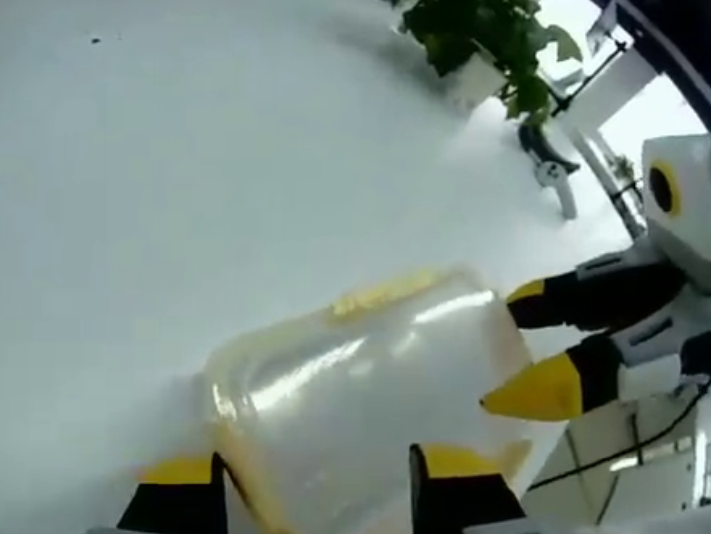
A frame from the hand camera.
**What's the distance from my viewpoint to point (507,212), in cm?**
The depth is 45.7 cm.

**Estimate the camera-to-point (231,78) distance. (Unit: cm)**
It's 30.0 cm away.

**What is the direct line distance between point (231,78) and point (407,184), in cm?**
Best guess: 21.6 cm.

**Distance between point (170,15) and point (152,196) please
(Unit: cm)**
About 34.4 cm apart.

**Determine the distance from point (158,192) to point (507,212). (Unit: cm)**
About 43.6 cm.

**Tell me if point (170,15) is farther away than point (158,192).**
Yes.

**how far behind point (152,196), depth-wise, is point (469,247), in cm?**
Approximately 15.6 cm.

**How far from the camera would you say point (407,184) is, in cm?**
34.9 cm from the camera.

